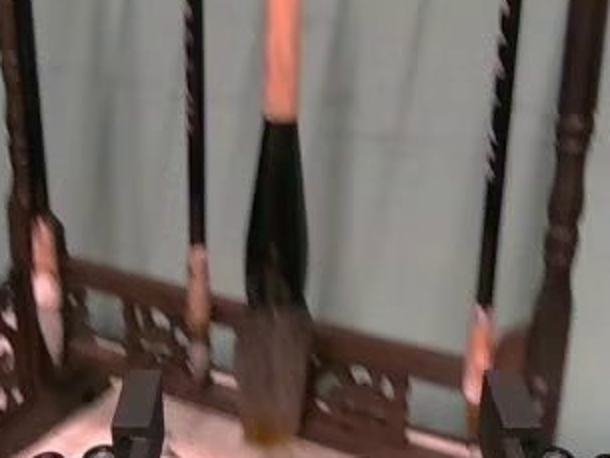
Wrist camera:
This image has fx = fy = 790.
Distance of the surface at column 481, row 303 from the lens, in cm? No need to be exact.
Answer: 28 cm
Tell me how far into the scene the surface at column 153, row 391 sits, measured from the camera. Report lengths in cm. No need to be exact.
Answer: 17 cm
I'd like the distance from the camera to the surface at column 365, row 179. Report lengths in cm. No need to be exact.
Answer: 42 cm
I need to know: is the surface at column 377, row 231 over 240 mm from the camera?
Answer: yes
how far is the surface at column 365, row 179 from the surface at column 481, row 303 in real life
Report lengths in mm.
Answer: 144 mm
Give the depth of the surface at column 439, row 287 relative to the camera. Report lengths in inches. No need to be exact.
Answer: 16 in
